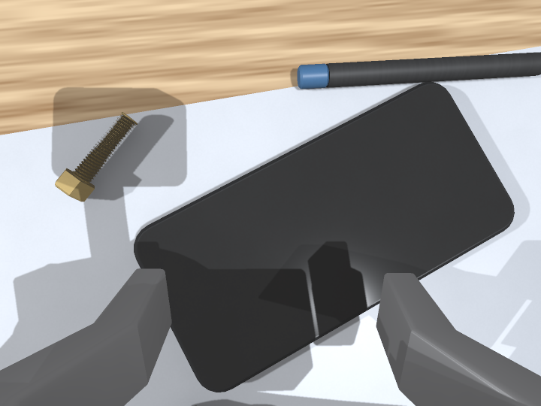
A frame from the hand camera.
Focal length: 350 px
Find the distance between point (196, 322) and the camera. (Unit: m)
=> Approximately 0.138 m
Find the depth of the phone at (322, 234). (Unit: m)
=> Approximately 0.144 m
Where along the depth axis is the bolt at (94, 162), counting from the camera (m)?
=> Approximately 0.141 m
